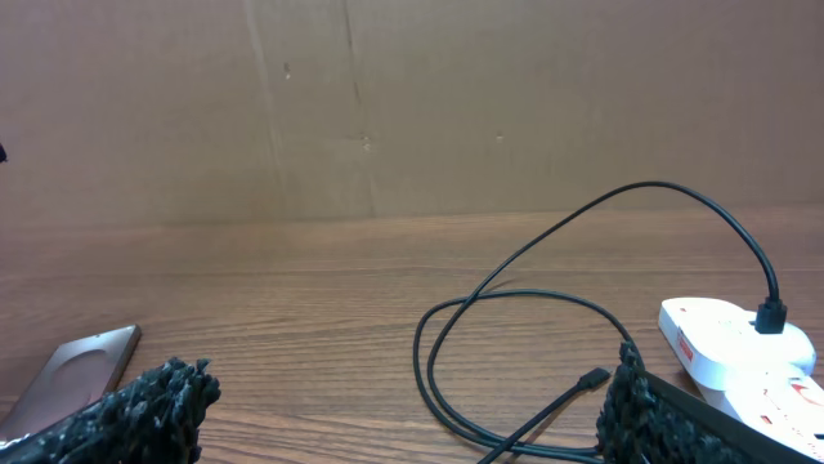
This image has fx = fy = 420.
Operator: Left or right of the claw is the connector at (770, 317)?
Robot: My answer: right.
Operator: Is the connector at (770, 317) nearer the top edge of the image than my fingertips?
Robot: Yes.
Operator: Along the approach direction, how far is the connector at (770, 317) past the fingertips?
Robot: 15 cm forward.
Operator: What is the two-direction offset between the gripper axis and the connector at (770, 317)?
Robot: You'd move 23 cm right and 9 cm down.
